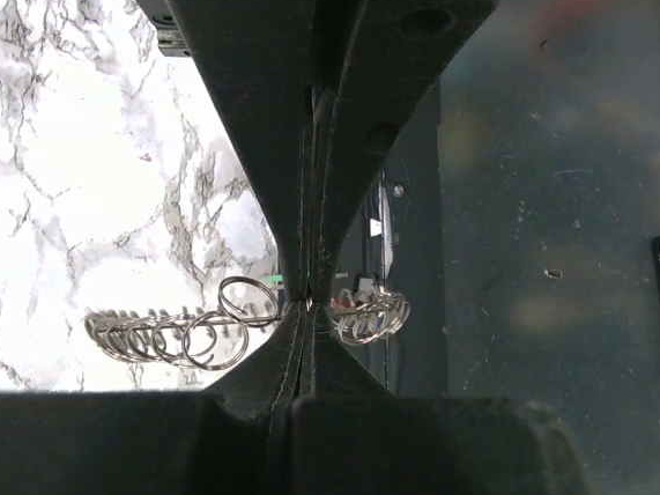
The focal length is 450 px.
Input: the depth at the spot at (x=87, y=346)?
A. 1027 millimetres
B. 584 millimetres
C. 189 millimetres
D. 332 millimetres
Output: D.
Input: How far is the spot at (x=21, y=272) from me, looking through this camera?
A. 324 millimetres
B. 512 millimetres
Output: A.
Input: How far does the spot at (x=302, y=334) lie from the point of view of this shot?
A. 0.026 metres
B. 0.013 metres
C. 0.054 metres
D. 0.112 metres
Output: D.
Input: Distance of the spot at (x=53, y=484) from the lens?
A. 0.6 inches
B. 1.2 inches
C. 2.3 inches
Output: B.
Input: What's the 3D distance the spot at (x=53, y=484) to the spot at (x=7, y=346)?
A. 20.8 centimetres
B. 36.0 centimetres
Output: B.
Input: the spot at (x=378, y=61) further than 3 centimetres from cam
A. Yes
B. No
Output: A.
